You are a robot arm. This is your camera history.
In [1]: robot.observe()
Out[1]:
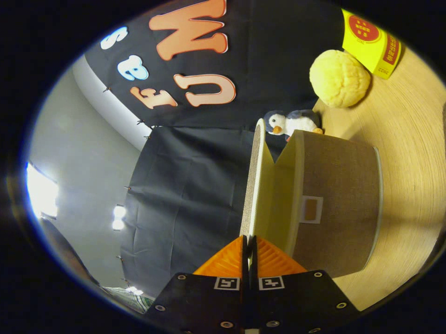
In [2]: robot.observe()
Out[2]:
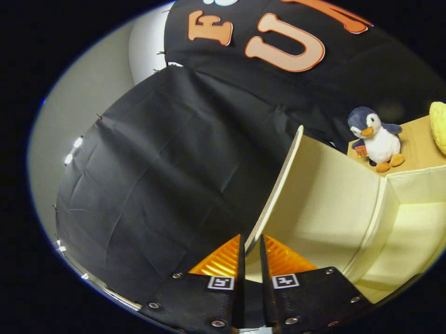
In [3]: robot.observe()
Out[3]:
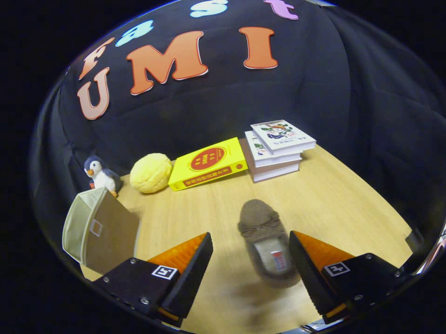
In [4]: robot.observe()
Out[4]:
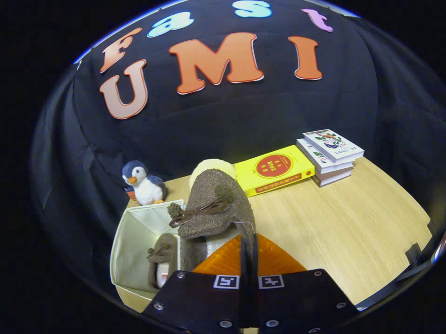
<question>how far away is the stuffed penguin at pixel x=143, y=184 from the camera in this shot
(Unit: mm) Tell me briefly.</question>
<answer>The depth is 502 millimeters.</answer>
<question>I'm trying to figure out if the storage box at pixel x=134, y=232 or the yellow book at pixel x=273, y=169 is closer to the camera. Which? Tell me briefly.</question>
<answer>The nearer one is the storage box.</answer>
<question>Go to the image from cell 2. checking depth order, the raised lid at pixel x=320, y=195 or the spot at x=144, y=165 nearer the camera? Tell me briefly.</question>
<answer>The raised lid at pixel x=320, y=195 is closer.</answer>
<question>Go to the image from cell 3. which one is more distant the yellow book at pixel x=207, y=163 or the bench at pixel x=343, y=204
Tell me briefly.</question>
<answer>The yellow book lies farther out.</answer>
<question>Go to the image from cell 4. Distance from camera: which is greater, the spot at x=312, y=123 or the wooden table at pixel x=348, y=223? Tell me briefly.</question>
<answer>That would be the spot at x=312, y=123.</answer>
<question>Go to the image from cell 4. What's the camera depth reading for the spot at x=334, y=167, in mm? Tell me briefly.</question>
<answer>405 millimeters from the camera.</answer>
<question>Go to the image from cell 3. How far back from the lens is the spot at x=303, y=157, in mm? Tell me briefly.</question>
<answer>It's about 476 millimeters away.</answer>
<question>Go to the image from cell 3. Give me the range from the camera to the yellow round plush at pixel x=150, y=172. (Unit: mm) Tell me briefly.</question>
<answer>Its depth is about 454 millimeters.</answer>
